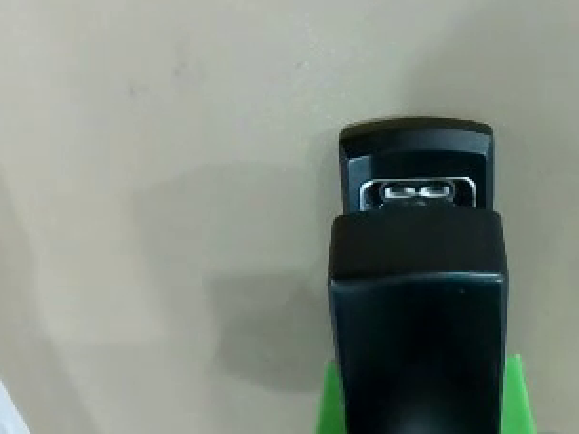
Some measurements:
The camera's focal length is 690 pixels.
how far away is the surface at (x=250, y=54) from the camera in this shot
Roughly is fine.

14 cm

So how far away from us is the black stapler at (x=416, y=366) in this picture? Roughly is fine.

10 cm

Camera-to-surface at (x=94, y=105) range? Roughly is fine.

15 cm

Looking at this photo, what's the depth of the surface at (x=530, y=19)? Roughly is fine.

13 cm

Distance from camera: which is greater, the surface at (x=117, y=231) or the surface at (x=218, y=19)?

the surface at (x=117, y=231)

distance camera the surface at (x=254, y=358)
Roughly is fine.

17 cm

What distance separates the surface at (x=79, y=107) from the camera? Roughly is fine.

15 cm

